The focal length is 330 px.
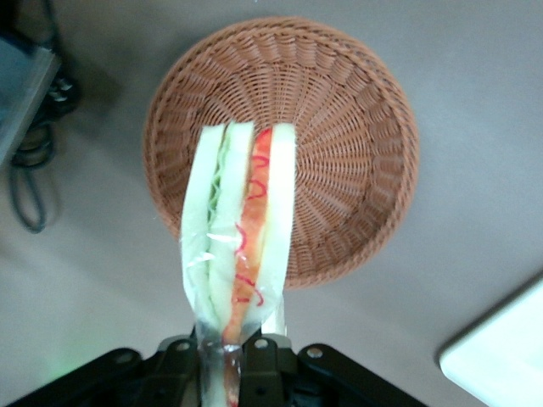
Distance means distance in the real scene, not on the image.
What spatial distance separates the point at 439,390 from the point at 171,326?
433 millimetres

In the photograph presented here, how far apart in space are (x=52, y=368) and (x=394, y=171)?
25.75 inches

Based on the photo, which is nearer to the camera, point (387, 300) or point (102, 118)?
point (102, 118)

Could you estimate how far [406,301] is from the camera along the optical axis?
0.46 meters

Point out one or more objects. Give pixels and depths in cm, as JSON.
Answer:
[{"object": "basket", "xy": [339, 162], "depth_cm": 37.9}]

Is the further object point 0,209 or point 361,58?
point 0,209

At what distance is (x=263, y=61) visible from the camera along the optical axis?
34.6cm

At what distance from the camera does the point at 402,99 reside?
310 millimetres

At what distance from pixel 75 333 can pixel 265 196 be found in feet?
1.85

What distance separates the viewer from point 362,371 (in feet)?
0.34

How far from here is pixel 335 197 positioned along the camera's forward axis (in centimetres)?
39.8

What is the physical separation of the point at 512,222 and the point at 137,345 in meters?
0.58

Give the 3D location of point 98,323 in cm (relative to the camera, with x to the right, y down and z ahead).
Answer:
(-28.3, 18.7, 52.9)

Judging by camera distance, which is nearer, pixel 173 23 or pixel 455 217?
pixel 173 23

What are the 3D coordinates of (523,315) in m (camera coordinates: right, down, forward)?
(0.338, 0.146, 0.444)

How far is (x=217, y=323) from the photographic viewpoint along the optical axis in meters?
0.12

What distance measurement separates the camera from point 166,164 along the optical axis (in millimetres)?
378

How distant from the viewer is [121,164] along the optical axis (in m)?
0.42
